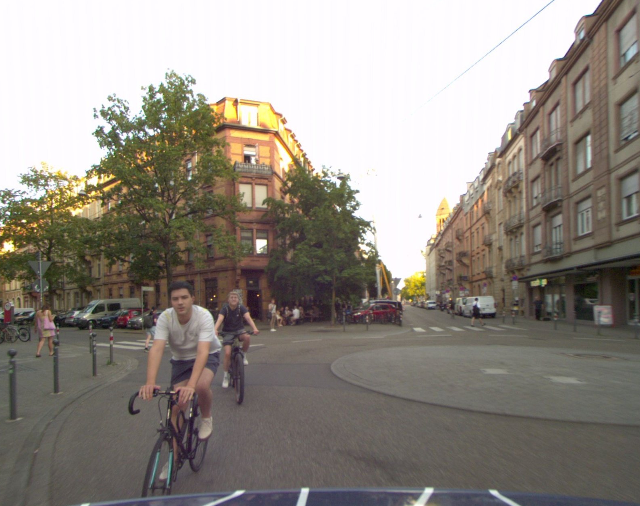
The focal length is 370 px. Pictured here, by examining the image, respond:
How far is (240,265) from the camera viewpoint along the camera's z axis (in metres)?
28.2

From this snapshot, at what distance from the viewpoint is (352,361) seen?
9242 millimetres

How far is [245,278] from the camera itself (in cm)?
2935

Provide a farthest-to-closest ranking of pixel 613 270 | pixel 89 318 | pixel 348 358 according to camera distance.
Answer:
1. pixel 89 318
2. pixel 613 270
3. pixel 348 358

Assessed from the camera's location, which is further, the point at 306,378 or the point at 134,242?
the point at 134,242

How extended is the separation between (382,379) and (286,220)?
22.2 metres

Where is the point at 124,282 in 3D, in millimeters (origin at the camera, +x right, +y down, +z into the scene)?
(-21408, 3327, 39083)

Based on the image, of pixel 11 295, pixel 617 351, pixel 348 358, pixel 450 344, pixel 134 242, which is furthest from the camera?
pixel 11 295

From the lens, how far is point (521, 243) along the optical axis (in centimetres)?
3244

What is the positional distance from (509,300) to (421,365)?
31.0m

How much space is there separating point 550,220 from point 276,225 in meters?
20.0

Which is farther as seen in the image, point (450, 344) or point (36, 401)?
point (450, 344)

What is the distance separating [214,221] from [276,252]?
6.25 metres

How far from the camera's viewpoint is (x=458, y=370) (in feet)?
24.9

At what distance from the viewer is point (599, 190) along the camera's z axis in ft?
66.3

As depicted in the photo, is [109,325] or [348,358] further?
[109,325]

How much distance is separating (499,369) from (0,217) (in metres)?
45.3

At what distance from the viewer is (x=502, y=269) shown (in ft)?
126

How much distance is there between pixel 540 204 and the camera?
2825 cm

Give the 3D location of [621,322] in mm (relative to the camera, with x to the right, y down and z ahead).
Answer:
(14705, 3468, 18258)

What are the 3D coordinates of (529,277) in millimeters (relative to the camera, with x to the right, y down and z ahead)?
(14719, 1872, 26536)

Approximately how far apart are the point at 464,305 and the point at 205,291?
25.9 m

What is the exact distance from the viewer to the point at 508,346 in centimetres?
1241
